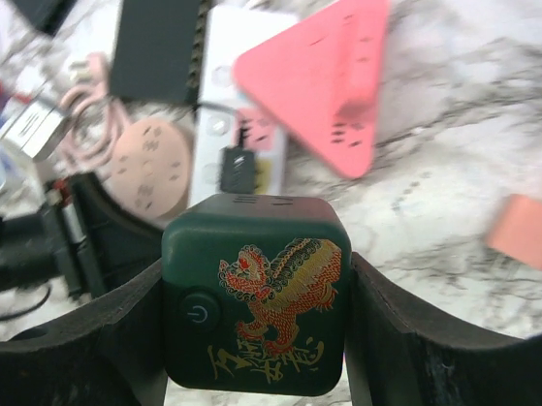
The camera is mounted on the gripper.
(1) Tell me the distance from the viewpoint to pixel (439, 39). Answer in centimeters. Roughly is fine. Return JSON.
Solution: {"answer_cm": 31}
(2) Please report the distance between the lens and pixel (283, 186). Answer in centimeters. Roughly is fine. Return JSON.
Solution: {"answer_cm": 36}
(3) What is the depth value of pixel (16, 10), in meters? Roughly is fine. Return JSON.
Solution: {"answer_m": 0.47}
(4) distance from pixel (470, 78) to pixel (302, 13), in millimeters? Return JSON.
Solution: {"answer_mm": 161}
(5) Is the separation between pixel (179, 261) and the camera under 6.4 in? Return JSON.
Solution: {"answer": true}
